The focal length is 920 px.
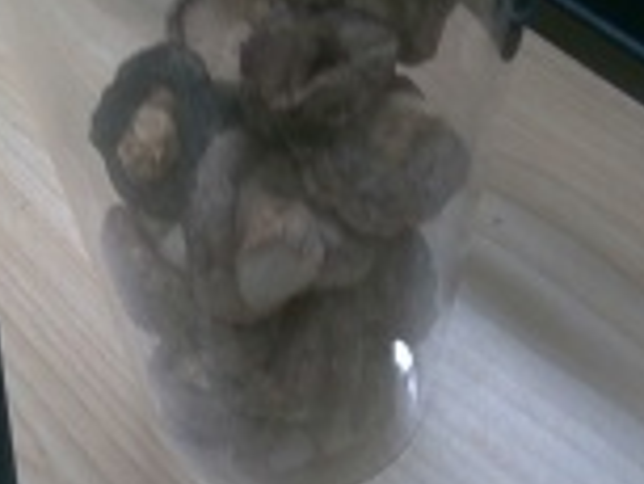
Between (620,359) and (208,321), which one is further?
(620,359)

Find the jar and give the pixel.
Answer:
(275, 136)

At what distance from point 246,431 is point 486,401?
59mm

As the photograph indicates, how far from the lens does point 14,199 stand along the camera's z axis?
21.8cm

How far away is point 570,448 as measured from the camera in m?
0.185

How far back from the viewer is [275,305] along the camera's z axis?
0.405 feet

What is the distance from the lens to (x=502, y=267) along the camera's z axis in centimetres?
21.0

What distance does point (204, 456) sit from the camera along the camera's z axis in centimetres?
17.0

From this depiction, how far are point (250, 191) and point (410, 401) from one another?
0.072 metres

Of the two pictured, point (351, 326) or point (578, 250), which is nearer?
point (351, 326)

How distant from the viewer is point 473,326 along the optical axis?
20.1 centimetres

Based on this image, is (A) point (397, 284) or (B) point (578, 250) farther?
(B) point (578, 250)

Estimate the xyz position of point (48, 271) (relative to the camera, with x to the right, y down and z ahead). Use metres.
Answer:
(-0.061, 0.007, 0.207)

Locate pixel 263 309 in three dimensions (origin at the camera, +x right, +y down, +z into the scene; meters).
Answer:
(-0.008, 0.009, 0.124)

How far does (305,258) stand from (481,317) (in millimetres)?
92

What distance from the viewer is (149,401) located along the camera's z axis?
190mm

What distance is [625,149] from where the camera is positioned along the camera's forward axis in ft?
0.757

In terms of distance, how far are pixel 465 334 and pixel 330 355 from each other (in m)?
0.068
